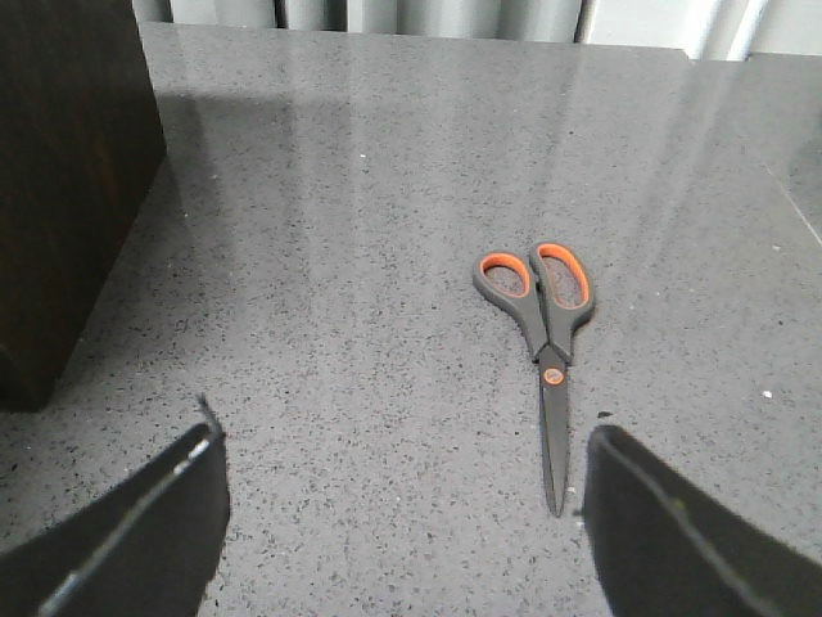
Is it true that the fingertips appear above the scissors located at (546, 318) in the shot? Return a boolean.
false
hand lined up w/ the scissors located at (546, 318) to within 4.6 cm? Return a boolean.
false
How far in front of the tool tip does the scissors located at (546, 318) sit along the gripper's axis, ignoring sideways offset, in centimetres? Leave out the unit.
25.5
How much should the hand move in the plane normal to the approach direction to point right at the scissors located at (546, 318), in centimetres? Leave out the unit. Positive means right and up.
[8.3, -7.7]
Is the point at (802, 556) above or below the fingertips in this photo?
below
